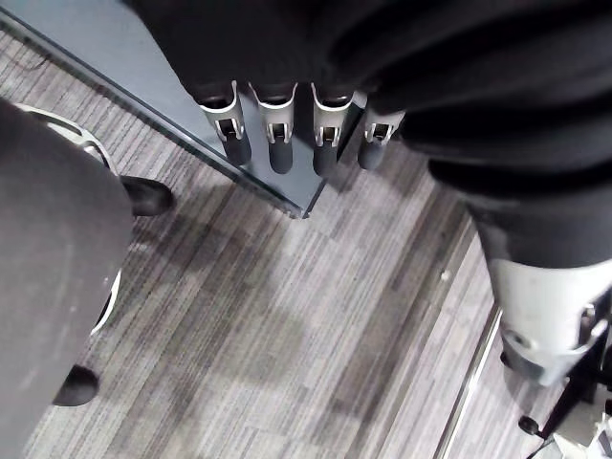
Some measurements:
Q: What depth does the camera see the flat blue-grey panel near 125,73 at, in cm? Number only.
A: 39.0
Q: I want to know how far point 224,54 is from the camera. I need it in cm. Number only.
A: 7.4
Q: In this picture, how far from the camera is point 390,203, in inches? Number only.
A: 30.2
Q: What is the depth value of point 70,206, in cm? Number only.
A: 11.1
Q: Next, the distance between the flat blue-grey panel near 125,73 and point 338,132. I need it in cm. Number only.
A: 39.5
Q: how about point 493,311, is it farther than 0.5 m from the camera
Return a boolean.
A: true
